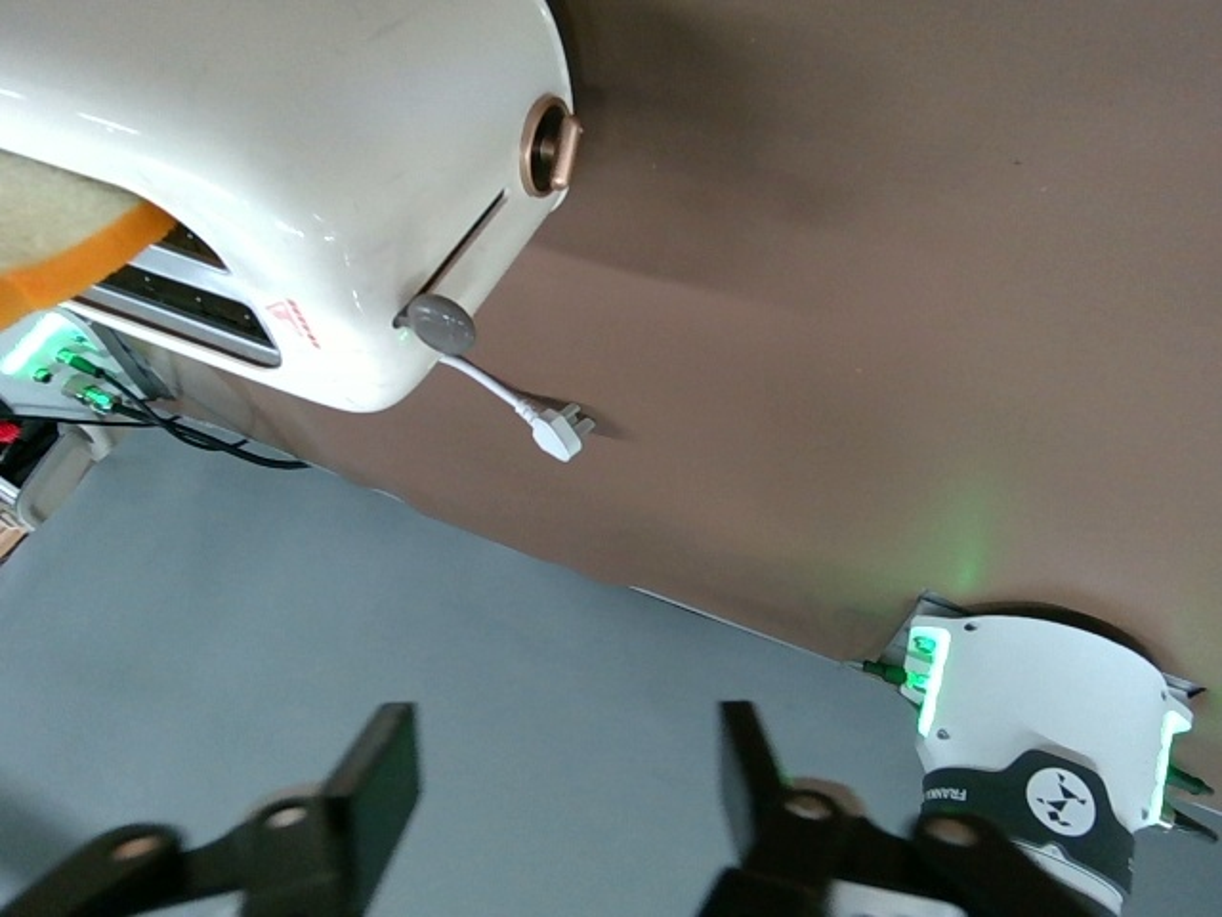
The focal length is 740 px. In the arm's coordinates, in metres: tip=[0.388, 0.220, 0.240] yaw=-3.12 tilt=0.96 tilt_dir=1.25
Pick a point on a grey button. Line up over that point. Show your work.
Grey button: pixel (442, 321)
Where the gripper would land: (870, 100)
Offset right in the image: about -0.098 m
Offset up in the image: about -0.020 m
Image right, in the arm's axes = (cos(yaw), sin(yaw)) = (cos(-3.12), sin(-3.12)) = (-1.000, -0.022)
Image up, in the arm's axes = (-sin(yaw), cos(yaw)) = (0.022, -1.000)
Move = offset right * image right + offset up * image up = -0.098 * (-1.000, -0.022) + (-0.020) * (0.022, -1.000) = (0.098, 0.022) m
Target = tip + move = (0.388, 0.220) + (0.098, 0.022) = (0.486, 0.242) m
Distance to move = sqrt(0.098^2 + 0.022^2) = 0.100 m
Lined up before the move (within 0.02 m)? 0.100 >= 0.02, so no
